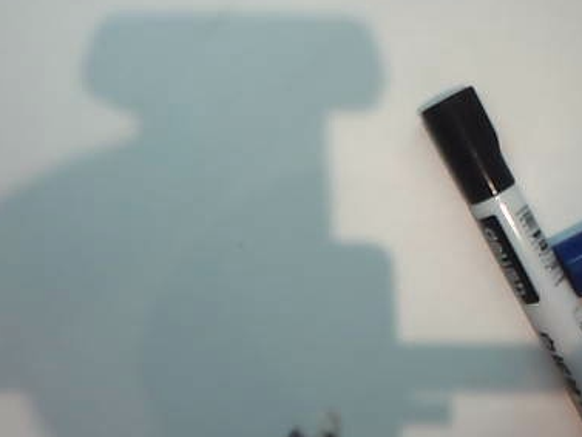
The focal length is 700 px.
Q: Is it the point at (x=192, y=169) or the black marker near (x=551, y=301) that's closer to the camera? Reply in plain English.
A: Comparing the point at (x=192, y=169) and the black marker near (x=551, y=301), the smaller distance from the camera belongs to the black marker near (x=551, y=301).
